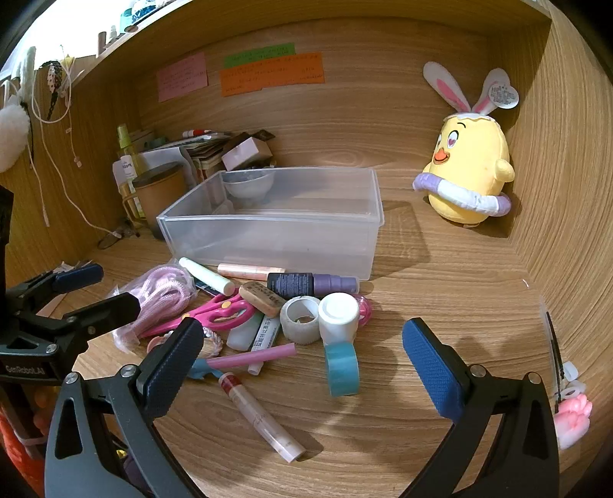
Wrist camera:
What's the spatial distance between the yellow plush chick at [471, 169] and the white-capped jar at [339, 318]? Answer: 26.4 cm.
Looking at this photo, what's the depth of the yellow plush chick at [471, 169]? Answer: 23.6 cm.
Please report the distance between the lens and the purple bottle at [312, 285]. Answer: 21.9 cm.
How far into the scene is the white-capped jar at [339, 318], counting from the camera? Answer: 15.1 cm.
